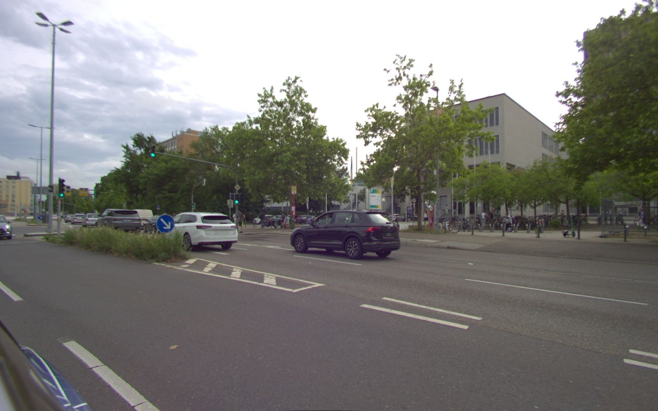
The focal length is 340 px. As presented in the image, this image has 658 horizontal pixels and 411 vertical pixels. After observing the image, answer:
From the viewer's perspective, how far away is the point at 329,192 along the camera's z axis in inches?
1360

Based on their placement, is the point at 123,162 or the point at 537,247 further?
the point at 123,162

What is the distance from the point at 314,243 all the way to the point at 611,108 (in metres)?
13.2

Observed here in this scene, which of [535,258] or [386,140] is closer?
[535,258]

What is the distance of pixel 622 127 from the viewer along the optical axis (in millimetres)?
14453

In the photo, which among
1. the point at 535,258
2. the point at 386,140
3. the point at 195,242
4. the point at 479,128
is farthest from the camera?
the point at 386,140

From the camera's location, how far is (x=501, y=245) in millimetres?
14642

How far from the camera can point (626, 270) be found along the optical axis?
29.4ft

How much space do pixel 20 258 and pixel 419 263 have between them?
12906 mm

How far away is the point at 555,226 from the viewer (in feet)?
92.9

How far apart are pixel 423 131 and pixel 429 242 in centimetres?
742

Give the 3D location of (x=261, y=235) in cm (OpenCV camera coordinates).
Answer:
(-441, 211, 2426)

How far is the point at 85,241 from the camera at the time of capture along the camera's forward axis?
13852mm

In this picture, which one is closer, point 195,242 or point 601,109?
point 195,242

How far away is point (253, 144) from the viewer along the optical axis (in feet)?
92.9

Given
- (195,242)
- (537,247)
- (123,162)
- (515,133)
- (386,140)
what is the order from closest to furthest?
(195,242) → (537,247) → (386,140) → (515,133) → (123,162)

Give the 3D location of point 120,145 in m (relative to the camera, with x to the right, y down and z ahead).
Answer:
(-43.33, -12.30, 72.85)

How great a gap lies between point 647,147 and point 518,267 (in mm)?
10291

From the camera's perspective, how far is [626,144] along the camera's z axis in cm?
1435

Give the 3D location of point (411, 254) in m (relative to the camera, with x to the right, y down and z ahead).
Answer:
(3.25, 1.81, 12.72)

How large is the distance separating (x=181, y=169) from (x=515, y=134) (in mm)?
55898

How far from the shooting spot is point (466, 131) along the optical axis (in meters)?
18.1

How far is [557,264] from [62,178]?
992 inches
